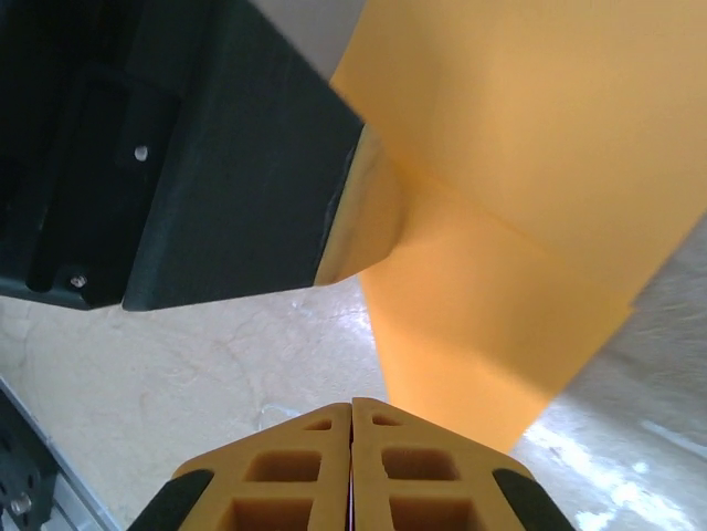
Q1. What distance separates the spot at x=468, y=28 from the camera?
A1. 10.9 cm

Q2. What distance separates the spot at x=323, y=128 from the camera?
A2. 8.4 cm

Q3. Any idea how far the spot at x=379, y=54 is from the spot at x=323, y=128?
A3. 5.2 cm

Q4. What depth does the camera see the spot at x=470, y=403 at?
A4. 12.3 cm

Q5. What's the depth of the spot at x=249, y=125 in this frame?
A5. 7.7 cm

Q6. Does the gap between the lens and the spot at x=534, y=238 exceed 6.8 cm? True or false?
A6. True

